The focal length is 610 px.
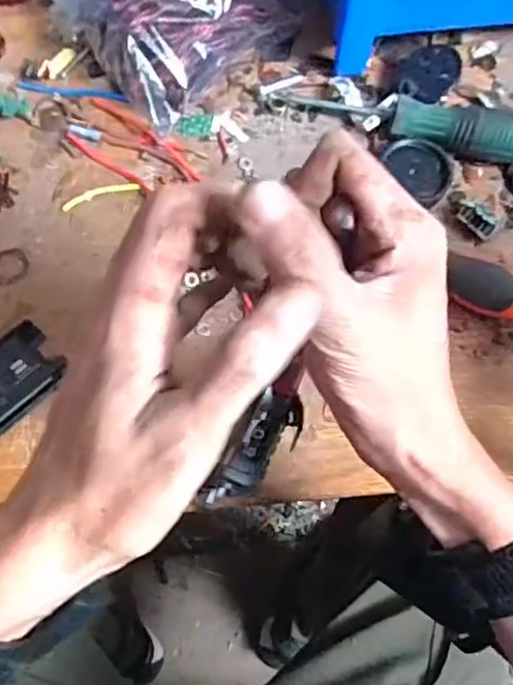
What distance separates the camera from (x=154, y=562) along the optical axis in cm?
98.2

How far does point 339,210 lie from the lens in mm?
235

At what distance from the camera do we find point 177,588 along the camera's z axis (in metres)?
0.98

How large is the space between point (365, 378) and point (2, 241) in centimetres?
33.2

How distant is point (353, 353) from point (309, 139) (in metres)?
0.32

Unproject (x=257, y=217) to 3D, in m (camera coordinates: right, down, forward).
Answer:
(0.000, -0.037, 0.197)

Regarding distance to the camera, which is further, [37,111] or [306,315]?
[37,111]

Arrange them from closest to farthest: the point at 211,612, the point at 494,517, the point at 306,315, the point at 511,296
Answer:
the point at 306,315 < the point at 494,517 < the point at 511,296 < the point at 211,612

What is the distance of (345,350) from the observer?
214mm

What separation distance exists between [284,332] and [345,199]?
70mm

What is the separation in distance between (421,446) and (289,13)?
15.71 inches

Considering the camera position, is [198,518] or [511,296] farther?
[198,518]

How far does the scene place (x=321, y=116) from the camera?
0.50m

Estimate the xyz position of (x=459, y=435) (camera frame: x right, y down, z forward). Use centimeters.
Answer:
(8.2, 3.9, 25.2)

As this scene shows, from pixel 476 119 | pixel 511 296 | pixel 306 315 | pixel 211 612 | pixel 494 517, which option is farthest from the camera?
pixel 211 612

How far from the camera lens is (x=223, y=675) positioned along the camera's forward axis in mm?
936

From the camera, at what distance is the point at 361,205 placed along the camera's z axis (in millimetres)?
230

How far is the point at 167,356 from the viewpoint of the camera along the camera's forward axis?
206mm

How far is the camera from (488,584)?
0.820 ft

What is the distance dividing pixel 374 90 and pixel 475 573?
39.1 centimetres

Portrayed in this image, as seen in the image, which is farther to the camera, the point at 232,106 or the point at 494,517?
the point at 232,106

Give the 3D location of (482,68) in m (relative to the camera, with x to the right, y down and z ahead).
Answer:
(0.176, -0.211, 0.533)

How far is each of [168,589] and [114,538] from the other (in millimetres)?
859
